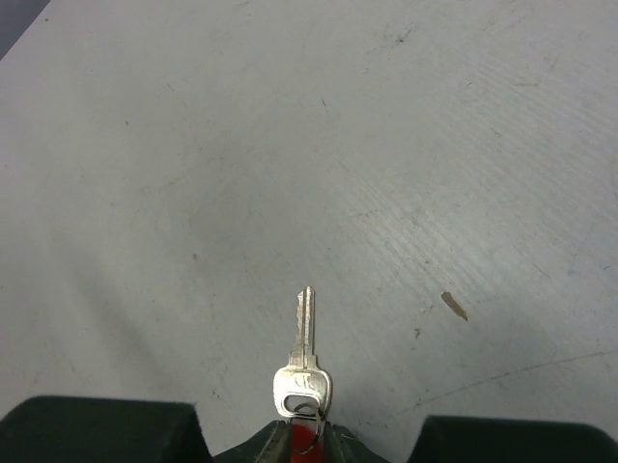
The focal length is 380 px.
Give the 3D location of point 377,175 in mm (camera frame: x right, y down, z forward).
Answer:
(29, -23, 157)

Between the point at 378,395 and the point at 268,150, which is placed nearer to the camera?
the point at 378,395

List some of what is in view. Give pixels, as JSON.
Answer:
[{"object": "keys", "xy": [304, 357]}]

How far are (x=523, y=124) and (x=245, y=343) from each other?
5.52 inches

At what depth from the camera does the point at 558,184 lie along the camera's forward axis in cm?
13.0

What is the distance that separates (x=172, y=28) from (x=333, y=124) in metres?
0.129

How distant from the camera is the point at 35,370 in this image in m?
0.213

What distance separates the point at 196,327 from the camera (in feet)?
0.578

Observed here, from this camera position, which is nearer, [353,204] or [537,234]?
[537,234]

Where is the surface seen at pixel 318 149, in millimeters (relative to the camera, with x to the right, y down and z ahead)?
(5, -36, 170)

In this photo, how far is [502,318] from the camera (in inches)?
5.08

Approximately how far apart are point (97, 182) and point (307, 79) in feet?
0.455

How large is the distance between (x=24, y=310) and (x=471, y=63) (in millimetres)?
273

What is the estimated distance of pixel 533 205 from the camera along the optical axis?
0.132 meters

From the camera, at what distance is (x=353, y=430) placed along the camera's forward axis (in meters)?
0.141

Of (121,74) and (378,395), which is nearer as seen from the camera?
(378,395)

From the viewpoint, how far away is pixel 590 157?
0.128 meters

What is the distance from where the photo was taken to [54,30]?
0.898 feet
